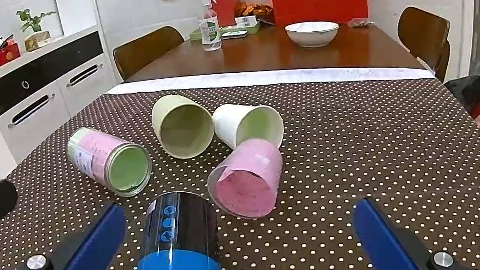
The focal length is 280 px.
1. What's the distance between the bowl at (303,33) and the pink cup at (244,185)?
I'd say 64.3 centimetres.
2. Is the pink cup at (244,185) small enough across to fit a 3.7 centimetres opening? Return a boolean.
false
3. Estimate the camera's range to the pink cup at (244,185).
27.2 centimetres from the camera.
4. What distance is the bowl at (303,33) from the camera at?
Maybe 79.8 centimetres.
